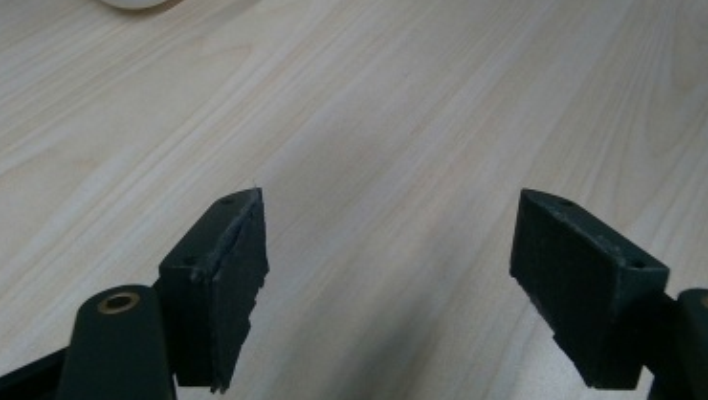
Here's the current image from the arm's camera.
does the camera sit more than 5 inches from pixel <370, 173>
Format: JSON
=> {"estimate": true}
Depth reading at pixel <4, 200>, in inches? No need to be exact. Format: JSON
=> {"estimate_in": 6}
What distance separates pixel <43, 178> from the camera, in inches? No need to be exact. Format: JSON
=> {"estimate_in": 6}
From where this photo was taken, how far away is pixel <192, 169>, in inches? No need to be exact. Format: JSON
=> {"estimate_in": 6}
How far away from the viewer does pixel <515, 332> sit, in inches? No need to be exact. Format: JSON
=> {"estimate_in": 5}
Which one is more in the foreground, pixel <444, 345> or pixel <136, 46>? Format: JSON
=> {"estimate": "pixel <444, 345>"}
